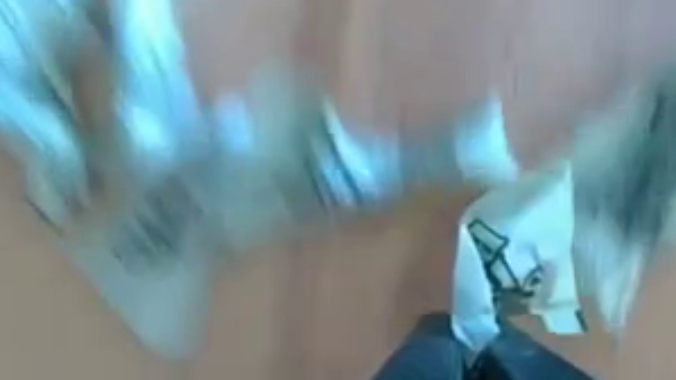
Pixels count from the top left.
Prompt: Depth reading at the spot at x=557, y=114?
Response: 5.5 inches

Prompt: The spot at x=168, y=263 to the spot at x=557, y=114, how far?
Response: 3.1 inches

Prompt: Depth reading at the spot at x=87, y=258?
Response: 6.0 inches

Prompt: From where this photo was taken, how far away is the spot at x=301, y=265?
Response: 5.6 inches

Prompt: What is the direct line distance between the spot at x=87, y=258 and the spot at x=338, y=360?
Response: 2.2 inches

Prompt: Report the point-to-point distance between the spot at x=340, y=78 and the spot at x=71, y=188.
Response: 2.3 inches

